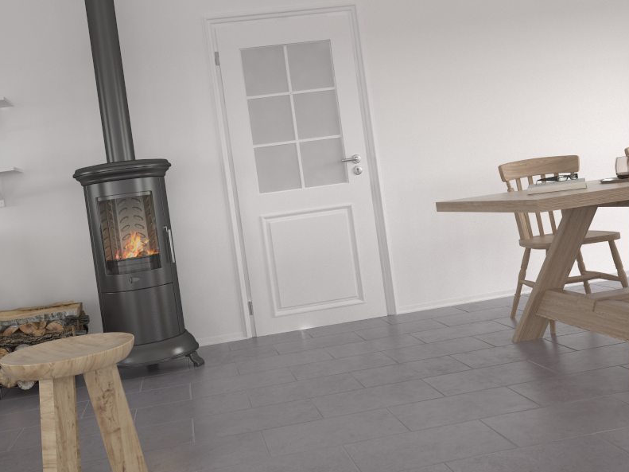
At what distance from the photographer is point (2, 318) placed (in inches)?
147

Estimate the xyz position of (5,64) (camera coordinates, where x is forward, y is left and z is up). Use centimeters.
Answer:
(420, 189, 105)

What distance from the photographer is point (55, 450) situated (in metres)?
2.16

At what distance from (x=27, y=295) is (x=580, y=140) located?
3.80 m

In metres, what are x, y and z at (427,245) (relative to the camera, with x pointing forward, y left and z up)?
(4.76, -0.75, -0.06)

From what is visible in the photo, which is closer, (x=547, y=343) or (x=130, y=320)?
(x=547, y=343)

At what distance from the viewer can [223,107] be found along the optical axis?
4489 mm

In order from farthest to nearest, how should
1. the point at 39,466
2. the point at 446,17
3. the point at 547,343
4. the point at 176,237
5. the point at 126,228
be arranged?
1. the point at 446,17
2. the point at 176,237
3. the point at 126,228
4. the point at 547,343
5. the point at 39,466

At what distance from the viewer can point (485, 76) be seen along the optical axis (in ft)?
15.7

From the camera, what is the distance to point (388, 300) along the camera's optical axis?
474 centimetres

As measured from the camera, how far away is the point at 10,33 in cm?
420

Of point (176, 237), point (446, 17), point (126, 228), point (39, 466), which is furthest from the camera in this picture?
point (446, 17)

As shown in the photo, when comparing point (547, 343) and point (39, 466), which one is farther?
point (547, 343)

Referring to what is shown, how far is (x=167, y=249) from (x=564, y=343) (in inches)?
83.8

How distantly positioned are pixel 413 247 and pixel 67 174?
7.48 ft

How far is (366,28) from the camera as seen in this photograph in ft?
15.2

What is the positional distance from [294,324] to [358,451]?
7.33 ft

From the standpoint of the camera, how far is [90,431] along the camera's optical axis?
297cm

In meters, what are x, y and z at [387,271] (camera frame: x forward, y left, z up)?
(4.72, -0.48, -0.24)

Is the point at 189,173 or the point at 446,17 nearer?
the point at 189,173

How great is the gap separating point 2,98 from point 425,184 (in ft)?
8.84

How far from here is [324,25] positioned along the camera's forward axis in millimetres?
4575

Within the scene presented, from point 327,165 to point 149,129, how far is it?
1167mm
